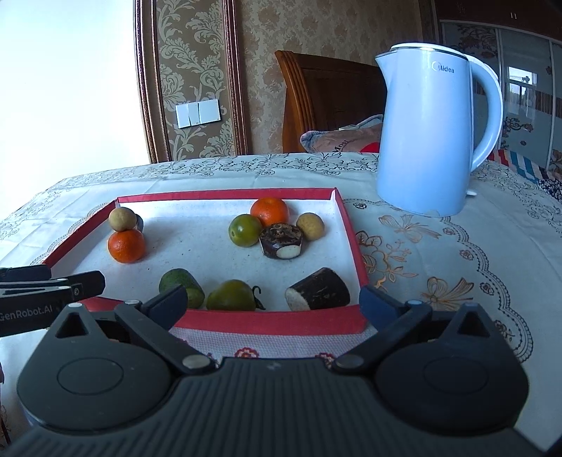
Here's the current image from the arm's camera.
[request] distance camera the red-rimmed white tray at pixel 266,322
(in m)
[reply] 0.164 meters
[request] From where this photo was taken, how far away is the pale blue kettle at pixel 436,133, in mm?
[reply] 275 millimeters
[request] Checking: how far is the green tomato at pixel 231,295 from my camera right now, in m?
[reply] 0.175 meters
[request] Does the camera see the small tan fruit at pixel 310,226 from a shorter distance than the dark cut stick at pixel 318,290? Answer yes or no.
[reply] no
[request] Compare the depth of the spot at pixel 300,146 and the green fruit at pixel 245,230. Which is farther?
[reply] the spot at pixel 300,146
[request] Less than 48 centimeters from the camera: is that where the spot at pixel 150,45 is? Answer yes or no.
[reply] no
